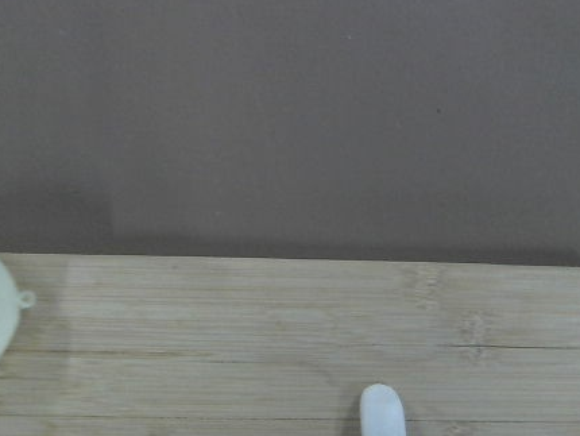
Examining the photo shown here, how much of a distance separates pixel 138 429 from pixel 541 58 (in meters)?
0.241

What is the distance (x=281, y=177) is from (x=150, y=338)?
88mm

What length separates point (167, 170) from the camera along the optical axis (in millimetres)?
276

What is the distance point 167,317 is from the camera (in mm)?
259

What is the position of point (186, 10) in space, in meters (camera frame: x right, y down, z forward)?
(-0.046, -0.093, 0.279)

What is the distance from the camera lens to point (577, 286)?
270mm

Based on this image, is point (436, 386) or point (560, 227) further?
point (560, 227)

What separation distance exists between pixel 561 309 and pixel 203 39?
0.644ft

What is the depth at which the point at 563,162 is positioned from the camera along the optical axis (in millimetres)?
287

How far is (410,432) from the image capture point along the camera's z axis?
0.263m

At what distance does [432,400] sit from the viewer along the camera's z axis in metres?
0.264

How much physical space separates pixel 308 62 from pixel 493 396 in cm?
16.5

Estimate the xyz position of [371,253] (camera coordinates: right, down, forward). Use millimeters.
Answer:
(36, 16, 280)

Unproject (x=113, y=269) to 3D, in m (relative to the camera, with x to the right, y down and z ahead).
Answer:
(-0.072, 0.021, 0.258)

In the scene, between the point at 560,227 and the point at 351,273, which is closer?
the point at 351,273

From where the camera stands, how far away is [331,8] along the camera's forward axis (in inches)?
11.16

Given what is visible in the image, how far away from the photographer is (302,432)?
26.0 cm

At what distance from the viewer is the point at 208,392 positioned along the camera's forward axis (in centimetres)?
25.9

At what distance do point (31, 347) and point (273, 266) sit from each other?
0.102m

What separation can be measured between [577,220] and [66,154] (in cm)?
23.1
